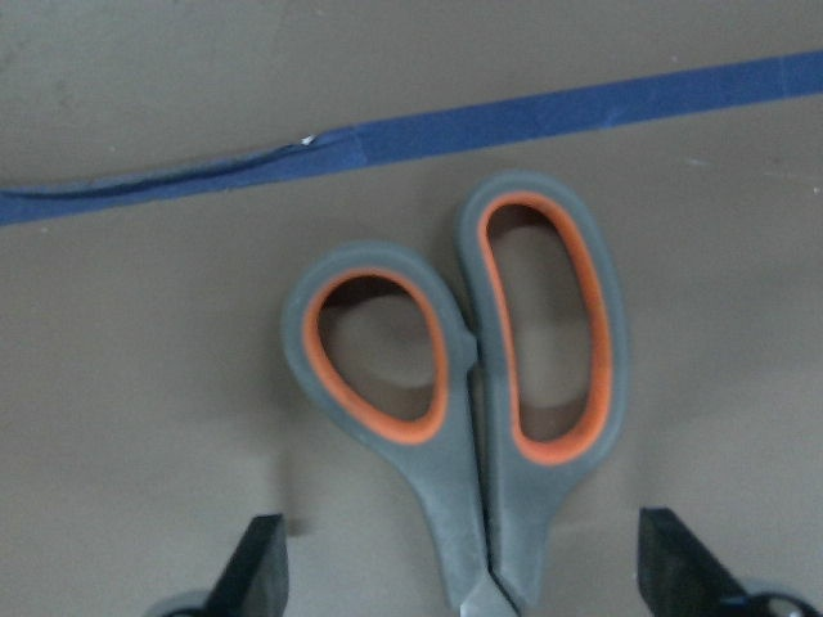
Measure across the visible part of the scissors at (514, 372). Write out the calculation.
Actual size: about 6.8 cm
Edge pixels: (388, 458), (621, 300)
Size in the image = sqrt((621 - 388)^2 + (458 - 300)^2) = 282 px
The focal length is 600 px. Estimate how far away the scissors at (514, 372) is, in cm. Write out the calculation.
Depth = focal length * actual size / size in the image = 600 * 6.8 / 282 = 14.5 cm
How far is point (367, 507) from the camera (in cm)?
15.0
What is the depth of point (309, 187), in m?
0.139
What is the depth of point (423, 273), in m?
0.140
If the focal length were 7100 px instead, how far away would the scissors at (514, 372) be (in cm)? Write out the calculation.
Depth = focal length * actual size / size in the image = 7100 * 6.8 / 282 = 171.2 cm
